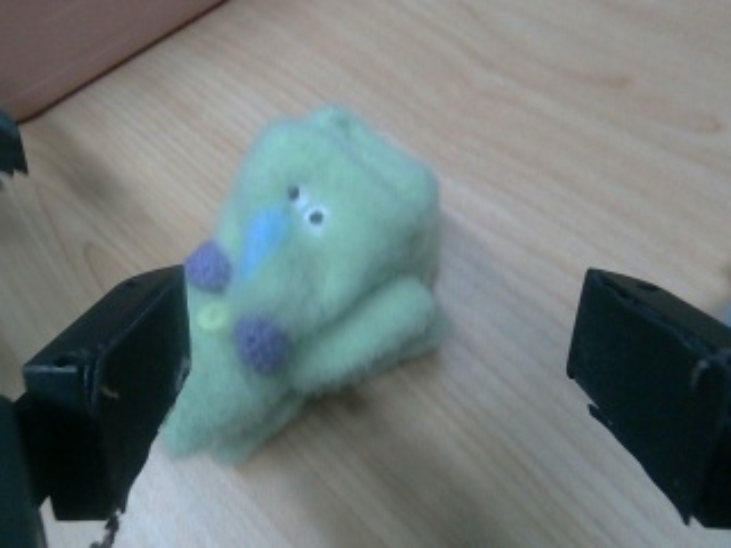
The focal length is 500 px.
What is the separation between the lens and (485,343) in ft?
0.58

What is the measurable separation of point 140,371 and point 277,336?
0.07 meters

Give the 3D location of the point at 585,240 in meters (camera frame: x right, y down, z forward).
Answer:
(0.083, -0.013, 0.194)

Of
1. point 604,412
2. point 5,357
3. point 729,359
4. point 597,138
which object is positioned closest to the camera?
point 729,359

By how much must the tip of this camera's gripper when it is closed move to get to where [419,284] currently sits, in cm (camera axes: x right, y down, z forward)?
(1.6, -0.3, 5.0)

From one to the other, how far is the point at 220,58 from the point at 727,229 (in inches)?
9.57

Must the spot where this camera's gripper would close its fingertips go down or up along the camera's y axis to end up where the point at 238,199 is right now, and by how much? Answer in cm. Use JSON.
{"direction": "up", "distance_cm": 3.1}

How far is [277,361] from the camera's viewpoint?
0.14 meters

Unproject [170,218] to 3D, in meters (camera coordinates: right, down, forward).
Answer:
(-0.085, -0.024, 0.211)

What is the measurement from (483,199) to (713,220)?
0.09 m

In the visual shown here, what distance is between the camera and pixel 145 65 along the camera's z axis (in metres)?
0.26

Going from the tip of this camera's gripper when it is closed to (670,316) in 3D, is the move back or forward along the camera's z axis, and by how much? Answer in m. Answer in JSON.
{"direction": "back", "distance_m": 0.036}

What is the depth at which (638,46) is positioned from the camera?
0.24 meters

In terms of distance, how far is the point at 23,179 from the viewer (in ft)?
0.75

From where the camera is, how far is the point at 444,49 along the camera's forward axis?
0.25m

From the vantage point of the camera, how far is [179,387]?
0.290ft

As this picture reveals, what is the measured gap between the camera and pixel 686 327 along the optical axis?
7.4cm

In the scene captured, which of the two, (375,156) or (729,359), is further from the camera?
(375,156)

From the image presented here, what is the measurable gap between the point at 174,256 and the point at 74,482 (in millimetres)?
147

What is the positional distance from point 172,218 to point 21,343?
3.05 inches

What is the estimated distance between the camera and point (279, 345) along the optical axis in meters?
0.14

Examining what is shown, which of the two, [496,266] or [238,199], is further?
[496,266]

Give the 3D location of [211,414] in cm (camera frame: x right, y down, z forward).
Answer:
(-4.5, 4.1, 14.1)

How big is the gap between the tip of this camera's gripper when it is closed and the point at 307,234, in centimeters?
4.2

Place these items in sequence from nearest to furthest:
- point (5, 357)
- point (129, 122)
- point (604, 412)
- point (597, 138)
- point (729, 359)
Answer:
point (729, 359) < point (604, 412) < point (5, 357) < point (597, 138) < point (129, 122)

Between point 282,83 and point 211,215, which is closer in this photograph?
point 211,215

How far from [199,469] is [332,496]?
4.5cm
